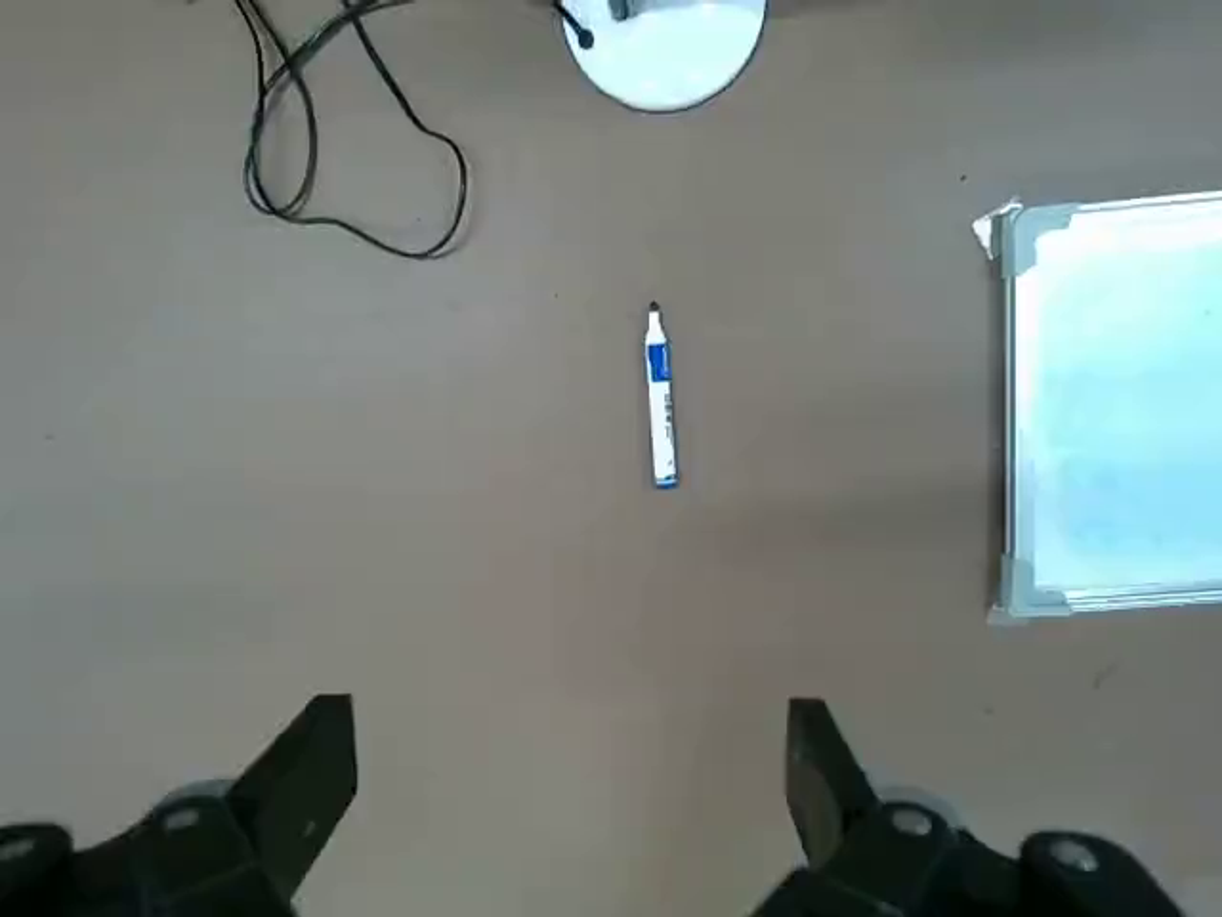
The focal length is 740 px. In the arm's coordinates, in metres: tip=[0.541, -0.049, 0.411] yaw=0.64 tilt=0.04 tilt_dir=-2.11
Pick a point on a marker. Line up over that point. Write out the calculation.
Marker: pixel (655, 339)
Spot straight below the gripper: (631, 459)
Offset right in the picture ≈ 0.018 m
Offset up in the picture ≈ 0.090 m
Picture right, in the arm's axes = (cos(yaw), sin(yaw)) = (cos(0.64), sin(0.64)) = (0.802, 0.597)
Picture up, in the arm's axes = (-sin(yaw), cos(yaw)) = (-0.597, 0.802)
Move = offset right × picture right + offset up × picture up = 0.018 × (0.802, 0.597) + 0.090 × (-0.597, 0.802) = (-0.039, 0.083) m
Target = tip + move = (0.541, -0.049) + (-0.039, 0.083) = (0.502, 0.034) m
Distance to move = √((-0.039)² + 0.083²) = 0.092 m
Lined up before moving (within 0.02 m)? 0.092 ≥ 0.02, so no
